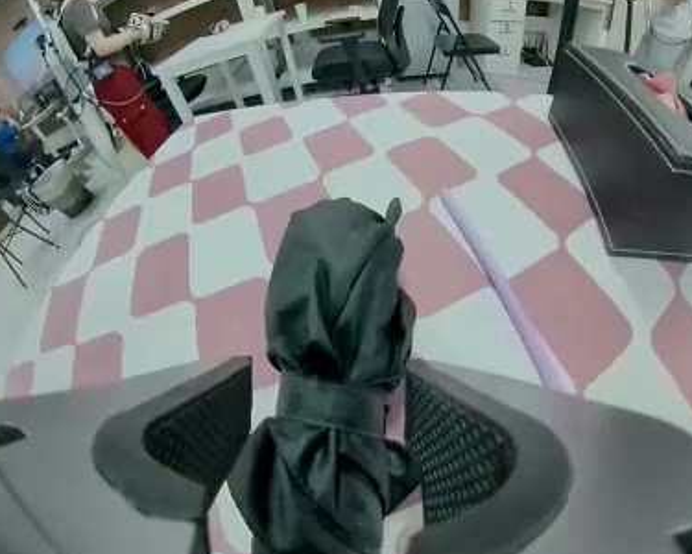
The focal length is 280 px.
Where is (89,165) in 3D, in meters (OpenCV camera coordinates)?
(-2.414, -0.943, 1.879)

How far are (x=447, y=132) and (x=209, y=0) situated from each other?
9.568 ft

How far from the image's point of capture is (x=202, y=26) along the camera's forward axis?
177.0cm

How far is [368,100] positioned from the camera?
0.341m

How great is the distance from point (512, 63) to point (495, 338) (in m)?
2.867

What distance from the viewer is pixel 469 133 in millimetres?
273

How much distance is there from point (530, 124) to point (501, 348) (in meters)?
0.281

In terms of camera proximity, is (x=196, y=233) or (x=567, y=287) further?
(x=196, y=233)

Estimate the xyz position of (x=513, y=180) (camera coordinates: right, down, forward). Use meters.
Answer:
(0.161, -0.086, 0.233)

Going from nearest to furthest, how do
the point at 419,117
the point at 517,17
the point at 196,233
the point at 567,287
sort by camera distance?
the point at 567,287, the point at 196,233, the point at 419,117, the point at 517,17

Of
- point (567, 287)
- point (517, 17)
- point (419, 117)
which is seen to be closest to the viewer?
point (567, 287)

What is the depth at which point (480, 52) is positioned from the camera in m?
1.353

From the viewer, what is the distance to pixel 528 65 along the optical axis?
204.3 centimetres

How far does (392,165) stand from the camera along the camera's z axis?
0.863ft

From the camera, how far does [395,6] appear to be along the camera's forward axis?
3.476ft

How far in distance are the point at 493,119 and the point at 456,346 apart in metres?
0.282

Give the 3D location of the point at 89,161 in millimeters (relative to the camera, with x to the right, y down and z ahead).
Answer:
(-2478, -1003, 1918)

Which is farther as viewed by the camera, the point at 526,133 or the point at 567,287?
the point at 526,133

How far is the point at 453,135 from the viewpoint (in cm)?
27.4

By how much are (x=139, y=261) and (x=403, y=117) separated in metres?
0.343

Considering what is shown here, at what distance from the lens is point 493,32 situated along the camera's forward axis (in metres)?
1.588

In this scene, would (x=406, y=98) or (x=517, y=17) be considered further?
(x=517, y=17)

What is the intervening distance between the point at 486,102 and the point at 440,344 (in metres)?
0.329
